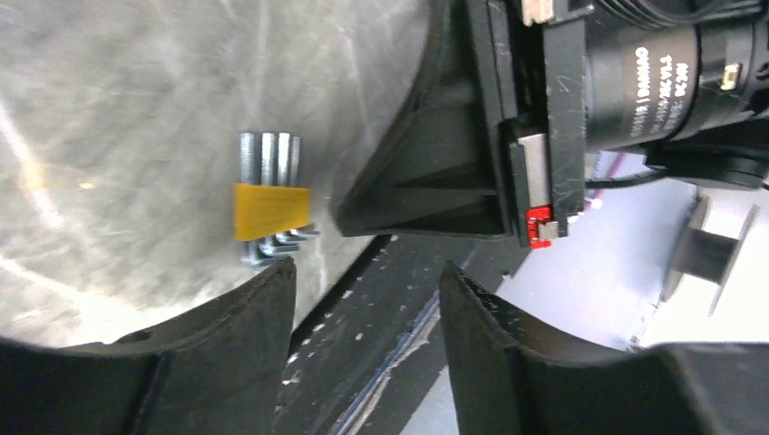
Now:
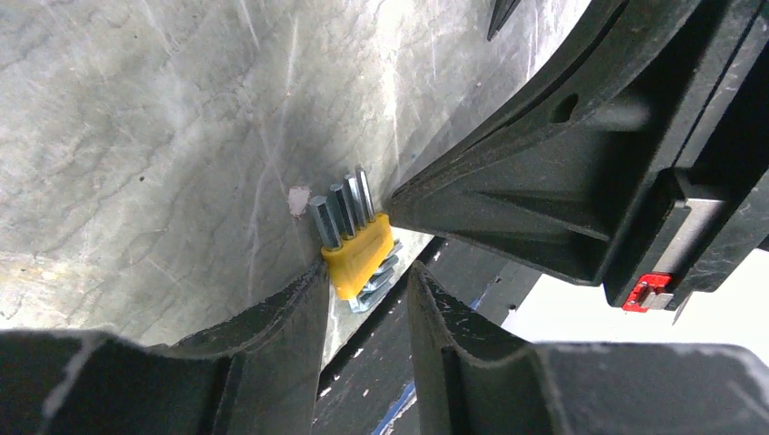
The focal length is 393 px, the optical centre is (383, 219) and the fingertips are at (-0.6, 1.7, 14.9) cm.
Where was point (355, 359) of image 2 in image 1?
[344, 300]
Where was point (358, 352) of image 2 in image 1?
[347, 293]
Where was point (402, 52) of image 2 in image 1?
[358, 27]
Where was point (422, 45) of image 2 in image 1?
[376, 22]
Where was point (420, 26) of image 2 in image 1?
[373, 7]
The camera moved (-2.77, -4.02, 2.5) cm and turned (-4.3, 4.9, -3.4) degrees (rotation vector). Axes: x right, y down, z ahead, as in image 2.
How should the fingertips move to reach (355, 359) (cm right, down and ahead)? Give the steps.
Same point in image 1: (344, 300)
Lens distortion: small
Without the rotation = (344, 300) rotated by (4.3, -4.9, 3.4) degrees = (306, 267)
Parallax in y = 267 - 359 = -92 px
Pixels from centre = 267 - 219 = 48 px
Depth = (focal length × move down - pixels from centre × move ahead) / parallax = (393 × (-4.02) - 48 × 2.5) / (-92) = (-1579.86 - 120) / (-92) = -1699.86 / (-92) = 18.5 cm
Right of the camera = (x - centre x) × depth / focal length = (355 - 383) × 18.5 / 393 = -1.3 cm
Down from the camera = (y - centre y) × depth / focal length = (359 - 219) × 18.5 / 393 = 6.6 cm
From the fingertips = (right, down, depth) - fingertips = (-1.3, 6.6, 18.5) - (-0.6, 1.7, 14.9) = (-0.7, 4.9, 3.6) cm
Would closing now pinch that exact spot? no
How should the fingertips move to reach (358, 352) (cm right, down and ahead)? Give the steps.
Same point in image 1: (347, 293)
Lens distortion: small
Without the rotation = (347, 293) rotated by (4.3, -4.9, 3.4) degrees = (310, 260)
Parallax in y = 260 - 352 = -92 px
Pixels from centre = 260 - 219 = 41 px
Depth = (focal length × move down - pixels from centre × move ahead) / parallax = (393 × (-4.02) - 41 × 2.5) / (-92) = (-1579.86 - 102.5) / (-92) = -1682.36 / (-92) = 18.3 cm
Right of the camera = (x - centre x) × depth / focal length = (358 - 383) × 18.3 / 393 = -1.2 cm
Down from the camera = (y - centre y) × depth / focal length = (352 - 219) × 18.3 / 393 = 6.2 cm
From the fingertips = (right, down, depth) - fingertips = (-1.2, 6.2, 18.3) - (-0.6, 1.7, 14.9) = (-0.6, 4.5, 3.4) cm
Would closing now pinch that exact spot? no
